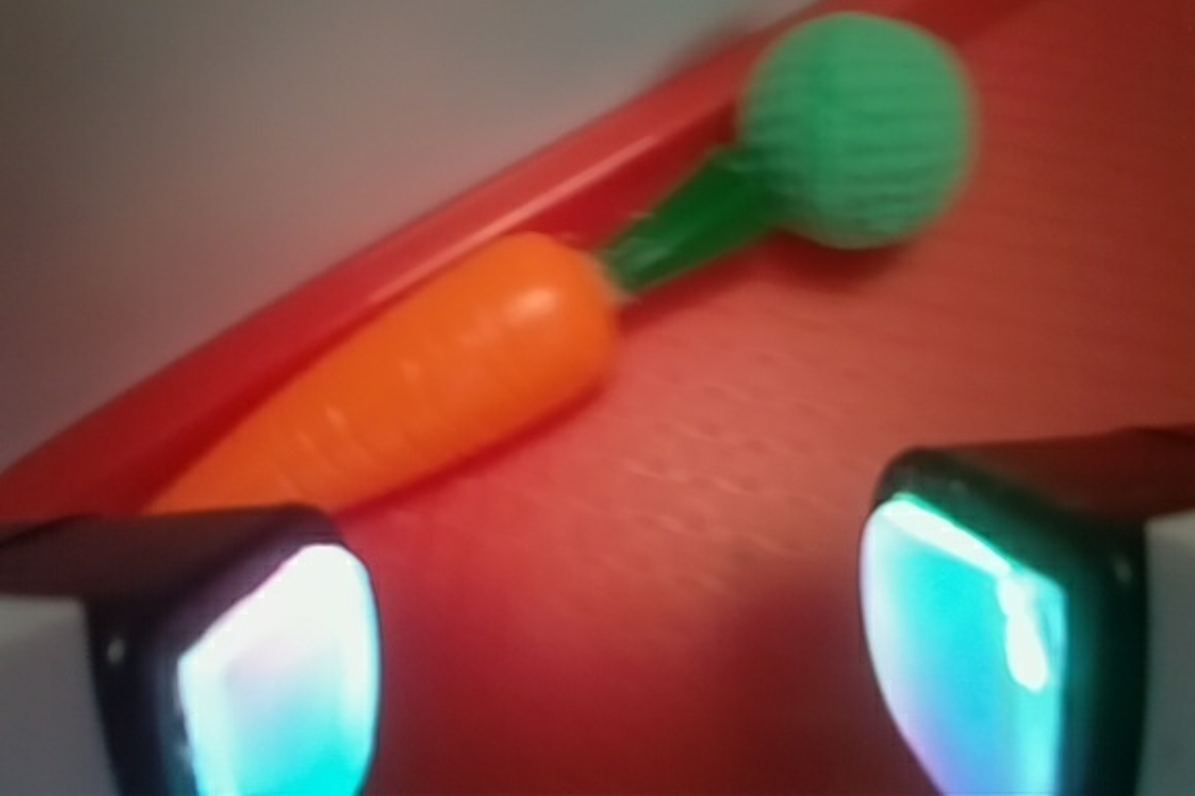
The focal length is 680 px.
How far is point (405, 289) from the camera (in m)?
0.101
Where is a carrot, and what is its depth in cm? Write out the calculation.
Position in the image: (506, 337)
Endpoints: (347, 341), (424, 476)
Apparent size = √((424 − 347)² + (476 − 341)²) = 155 px
True size ≈ 2.2 cm
Distance from the camera = focal length × true size ÷ apparent size = 680 × 2.2 ÷ 155 = 9.7 cm
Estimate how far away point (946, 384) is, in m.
0.107
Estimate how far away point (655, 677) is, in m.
0.091
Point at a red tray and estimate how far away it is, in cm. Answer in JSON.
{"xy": [622, 599], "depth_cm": 9.5}
